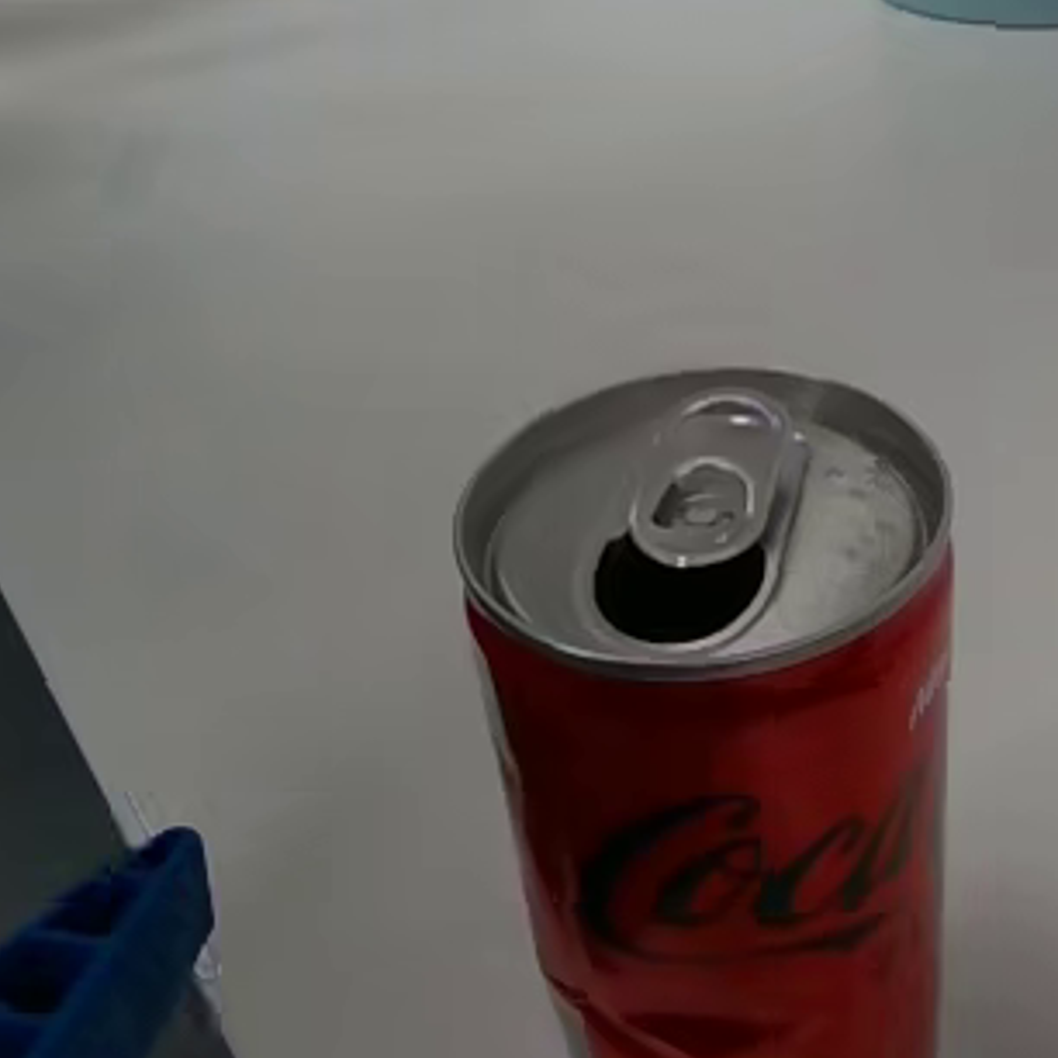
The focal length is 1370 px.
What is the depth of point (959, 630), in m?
0.28
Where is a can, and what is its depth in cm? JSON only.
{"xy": [720, 807], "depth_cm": 13.2}
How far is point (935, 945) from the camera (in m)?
0.17
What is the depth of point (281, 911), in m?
0.23
